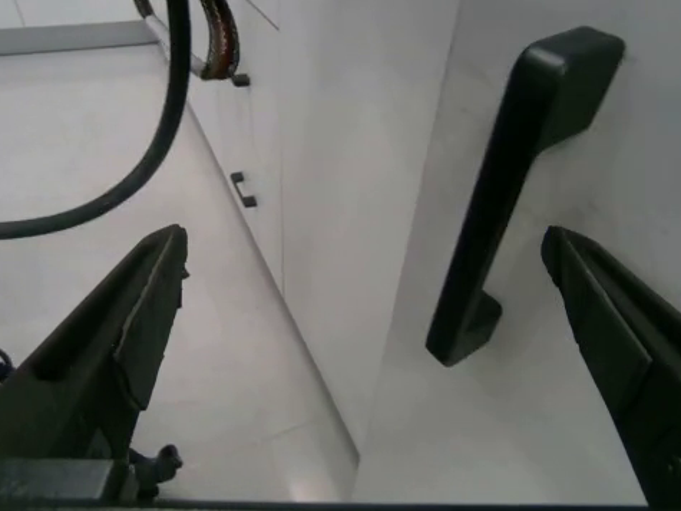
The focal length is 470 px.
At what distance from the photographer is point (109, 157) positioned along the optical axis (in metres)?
1.249

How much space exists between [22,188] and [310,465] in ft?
3.213

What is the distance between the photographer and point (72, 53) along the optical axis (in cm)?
170.6

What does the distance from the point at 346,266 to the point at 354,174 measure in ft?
0.346

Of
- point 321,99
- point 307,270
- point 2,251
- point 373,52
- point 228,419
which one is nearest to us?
point 373,52

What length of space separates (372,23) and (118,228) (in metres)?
0.930

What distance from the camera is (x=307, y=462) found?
2.323ft

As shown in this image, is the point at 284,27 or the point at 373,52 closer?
the point at 373,52

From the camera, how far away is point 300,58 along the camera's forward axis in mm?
444

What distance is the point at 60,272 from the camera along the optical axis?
38.20 inches

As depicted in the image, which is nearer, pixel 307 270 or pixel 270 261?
pixel 307 270

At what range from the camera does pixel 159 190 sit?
1.175m

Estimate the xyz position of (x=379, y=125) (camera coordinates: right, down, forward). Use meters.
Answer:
(0.028, -0.092, 0.333)

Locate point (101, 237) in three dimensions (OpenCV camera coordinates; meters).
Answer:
(-0.536, -0.041, 1.049)

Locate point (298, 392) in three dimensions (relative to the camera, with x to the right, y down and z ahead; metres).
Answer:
(-0.070, 0.230, 0.795)

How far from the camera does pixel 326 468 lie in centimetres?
70.4

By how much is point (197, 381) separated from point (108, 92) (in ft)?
3.763

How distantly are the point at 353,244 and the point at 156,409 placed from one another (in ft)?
1.711

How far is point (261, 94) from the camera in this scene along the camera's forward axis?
1.972 feet

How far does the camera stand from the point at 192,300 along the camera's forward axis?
932mm

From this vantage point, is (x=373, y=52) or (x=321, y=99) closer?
(x=373, y=52)

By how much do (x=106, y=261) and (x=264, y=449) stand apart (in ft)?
1.810

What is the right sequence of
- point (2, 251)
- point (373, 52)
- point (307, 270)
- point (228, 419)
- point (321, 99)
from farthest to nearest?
point (2, 251)
point (228, 419)
point (307, 270)
point (321, 99)
point (373, 52)
